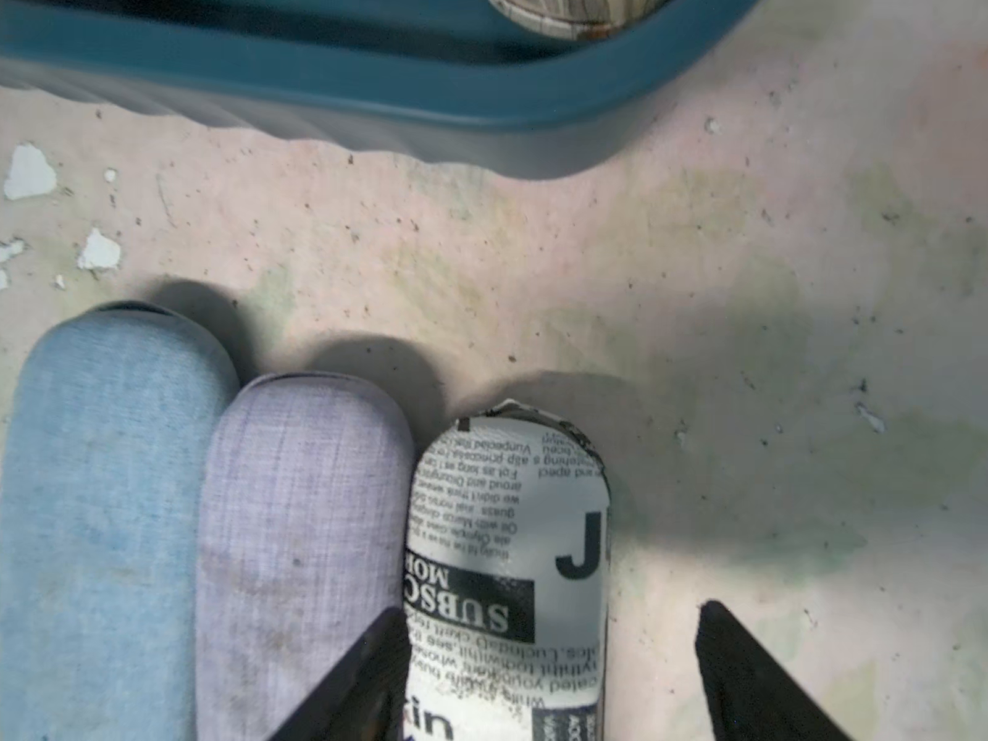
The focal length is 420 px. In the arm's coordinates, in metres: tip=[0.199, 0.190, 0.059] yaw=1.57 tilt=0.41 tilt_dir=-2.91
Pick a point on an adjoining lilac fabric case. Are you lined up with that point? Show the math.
Adjoining lilac fabric case: pixel (303, 514)
Where the gripper would land: (544, 593)
Error right in the picture ≈ -0.068 m
Error up in the picture ≈ 0.014 m
Picture right, in the arm's axes = (cos(yaw), sin(yaw)) = (cos(1.57), sin(1.57)) = (0.001, 1.000)
Picture up, in the arm's axes = (-sin(yaw), cos(yaw)) = (-1.000, 0.001)
Move = error right × picture right + error up × picture up = -0.068 × (0.001, 1.000) + 0.014 × (-1.000, 0.001) = (-0.014, -0.068) m
Target = tip + move = (0.199, 0.190) + (-0.014, -0.068) = (0.185, 0.122) m
Length of the move = √((-0.014)² + (-0.068)²) = 0.069 m
Lined up (within 0.02 m)? 0.069 ≥ 0.02, so no
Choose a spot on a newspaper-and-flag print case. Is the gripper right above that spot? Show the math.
Newspaper-and-flag print case: pixel (509, 544)
Where the gripper would land: (544, 593)
Error right in the picture ≈ -0.009 m
Error up in the picture ≈ 0.011 m
Picture right, in the arm's axes = (cos(yaw), sin(yaw)) = (cos(1.57), sin(1.57)) = (0.001, 1.000)
Picture up, in the arm's axes = (-sin(yaw), cos(yaw)) = (-1.000, 0.001)
Move = error right × picture right + error up × picture up = -0.009 × (0.001, 1.000) + 0.011 × (-1.000, 0.001) = (-0.011, -0.009) m
Target = tip + move = (0.199, 0.190) + (-0.011, -0.009) = (0.188, 0.181) m
Length of the move = √((-0.011)² + (-0.009)²) = 0.014 m
Lined up (within 0.02 m)? 0.014 < 0.02, so yes
